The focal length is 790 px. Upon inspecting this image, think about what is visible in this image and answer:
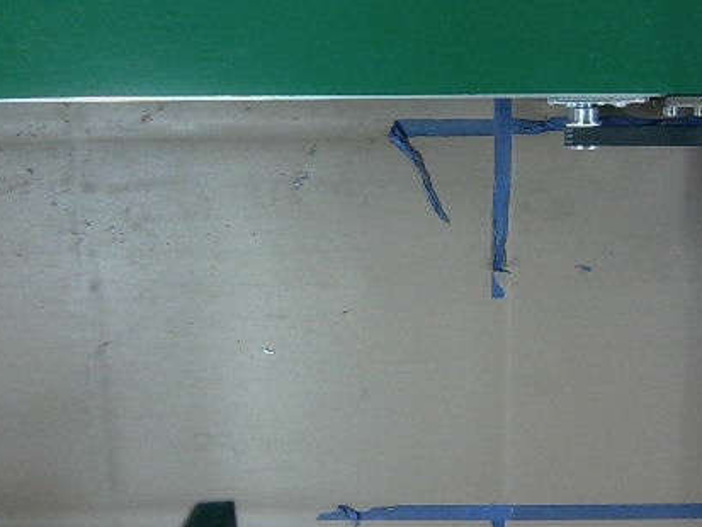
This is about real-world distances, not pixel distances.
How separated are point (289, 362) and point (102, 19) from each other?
0.725ft

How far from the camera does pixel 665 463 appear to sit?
1.571 ft

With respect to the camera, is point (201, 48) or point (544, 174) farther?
point (544, 174)

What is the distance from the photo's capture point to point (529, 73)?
0.371m

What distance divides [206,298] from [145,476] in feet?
0.404

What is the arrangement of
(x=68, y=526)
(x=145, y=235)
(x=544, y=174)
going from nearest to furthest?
(x=544, y=174)
(x=145, y=235)
(x=68, y=526)

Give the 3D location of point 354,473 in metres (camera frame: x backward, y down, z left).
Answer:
(-0.499, 0.130, -0.002)

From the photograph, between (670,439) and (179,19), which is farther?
(670,439)

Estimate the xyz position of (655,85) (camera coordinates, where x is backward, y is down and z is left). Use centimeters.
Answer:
(-36.6, -8.5, -14.6)

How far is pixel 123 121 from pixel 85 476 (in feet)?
0.735

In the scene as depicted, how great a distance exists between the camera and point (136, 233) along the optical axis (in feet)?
1.579

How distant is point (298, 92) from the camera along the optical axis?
15.12 inches

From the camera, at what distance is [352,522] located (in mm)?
506

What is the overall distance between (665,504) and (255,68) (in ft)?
1.171

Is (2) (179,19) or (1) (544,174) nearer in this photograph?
(2) (179,19)

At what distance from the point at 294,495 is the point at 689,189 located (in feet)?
0.997

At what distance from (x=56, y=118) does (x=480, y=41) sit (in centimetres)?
25.3

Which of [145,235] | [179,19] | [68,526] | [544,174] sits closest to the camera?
[179,19]

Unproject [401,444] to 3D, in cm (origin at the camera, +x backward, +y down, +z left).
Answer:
(-49.2, 11.2, -3.2)

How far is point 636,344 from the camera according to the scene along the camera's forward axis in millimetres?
465

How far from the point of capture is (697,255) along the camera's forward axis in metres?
0.451

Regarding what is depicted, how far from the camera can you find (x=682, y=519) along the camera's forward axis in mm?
485

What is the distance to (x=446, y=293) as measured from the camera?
1.544 feet
